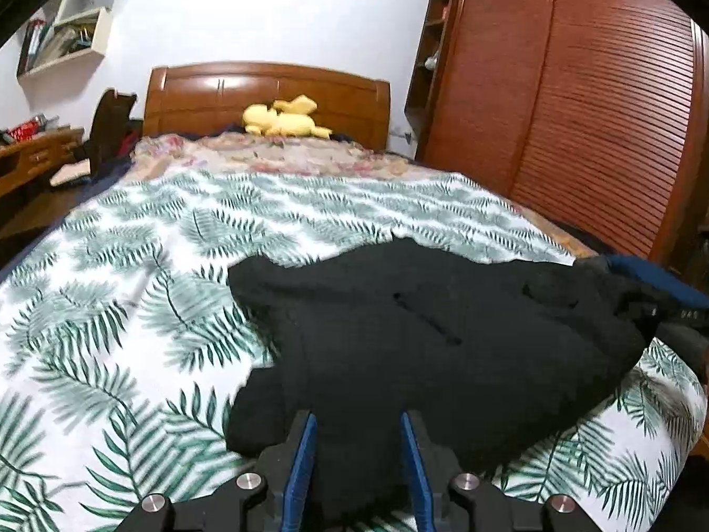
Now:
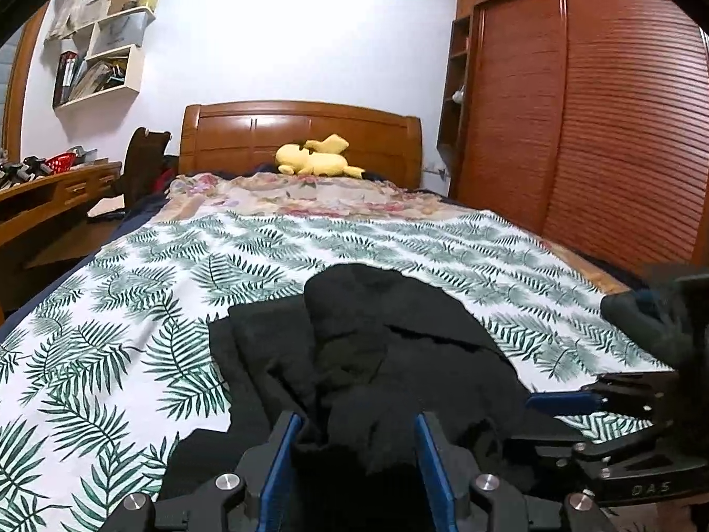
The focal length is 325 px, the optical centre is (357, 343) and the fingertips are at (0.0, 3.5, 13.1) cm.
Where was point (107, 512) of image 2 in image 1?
[132, 484]
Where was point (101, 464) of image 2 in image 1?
[115, 429]
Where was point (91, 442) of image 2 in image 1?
[98, 406]
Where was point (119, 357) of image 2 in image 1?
[115, 313]
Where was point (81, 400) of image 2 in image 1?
[78, 363]
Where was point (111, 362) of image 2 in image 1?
[107, 319]
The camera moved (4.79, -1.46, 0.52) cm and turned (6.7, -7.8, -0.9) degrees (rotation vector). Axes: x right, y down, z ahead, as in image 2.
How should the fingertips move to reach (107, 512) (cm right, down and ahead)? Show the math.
In image 1: (132, 484)
Lens distortion: too large to triangulate
Depth by eye ~ 13.2 cm
Right of the camera ~ -15.1 cm
Down from the camera ~ 10.2 cm
Offset = (right, down, depth) - fingertips = (-15.1, 10.2, 13.2) - (0.0, 3.5, 13.1) = (-15.1, 6.7, 0.1) cm
Between the fingers? no
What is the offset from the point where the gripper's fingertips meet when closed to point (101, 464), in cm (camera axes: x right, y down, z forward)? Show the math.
In image 1: (115, 429)
Lens distortion: too large to triangulate
Depth by eye ~ 16.0 cm
Right of the camera ~ -17.6 cm
Down from the camera ~ 8.3 cm
Offset = (right, down, depth) - fingertips = (-17.6, 8.3, 16.0) - (0.0, 3.5, 13.1) = (-17.6, 4.8, 2.9) cm
Between the fingers? no
